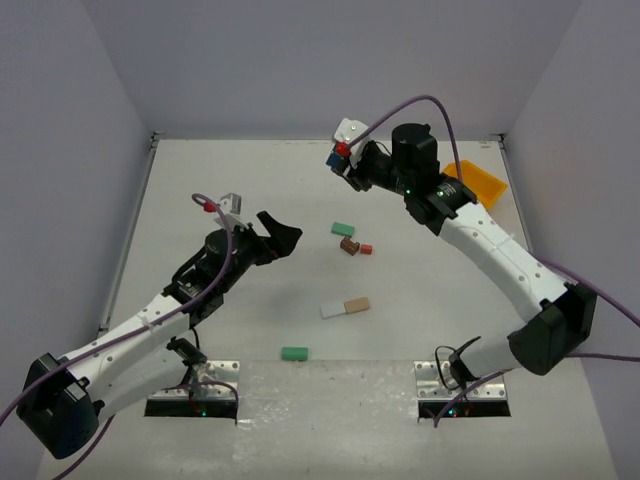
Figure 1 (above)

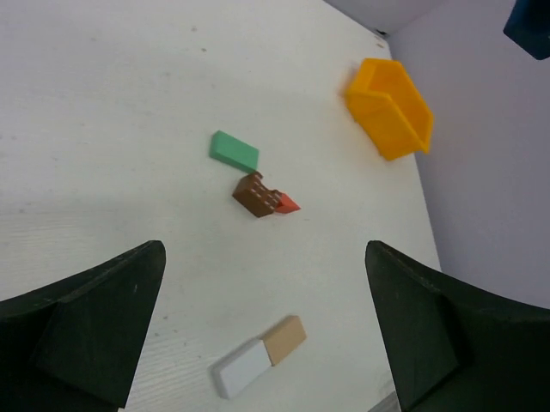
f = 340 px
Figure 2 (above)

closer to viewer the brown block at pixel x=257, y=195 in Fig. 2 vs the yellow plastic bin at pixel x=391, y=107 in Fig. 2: the brown block
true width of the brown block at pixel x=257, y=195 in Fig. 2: 3.4 cm
